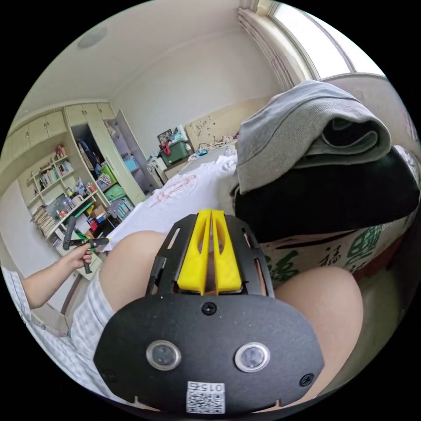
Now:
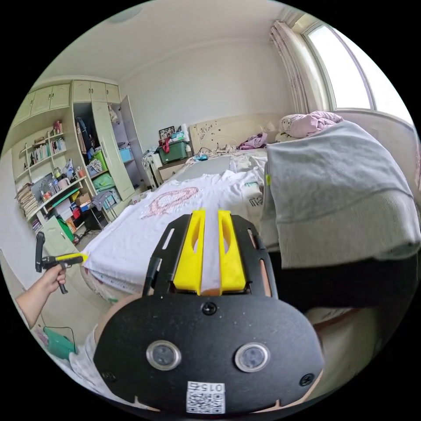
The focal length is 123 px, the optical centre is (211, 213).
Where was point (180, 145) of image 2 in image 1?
[179, 146]
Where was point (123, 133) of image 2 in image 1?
[124, 146]
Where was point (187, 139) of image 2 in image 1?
[186, 139]
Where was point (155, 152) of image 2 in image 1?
[158, 156]
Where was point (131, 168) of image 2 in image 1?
[139, 175]
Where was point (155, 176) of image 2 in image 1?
[161, 178]
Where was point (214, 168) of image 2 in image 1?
[211, 157]
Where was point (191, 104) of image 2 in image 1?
[182, 105]
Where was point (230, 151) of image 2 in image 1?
[227, 141]
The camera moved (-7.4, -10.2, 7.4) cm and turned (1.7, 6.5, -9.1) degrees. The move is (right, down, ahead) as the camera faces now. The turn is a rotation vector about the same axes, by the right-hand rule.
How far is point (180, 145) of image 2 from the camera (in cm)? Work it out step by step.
In image 1: (179, 146)
Lens distortion: too large to triangulate
Depth ≈ 217.5 cm
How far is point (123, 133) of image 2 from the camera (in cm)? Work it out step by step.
In image 1: (124, 146)
Lens distortion: too large to triangulate
Depth ≈ 231.8 cm
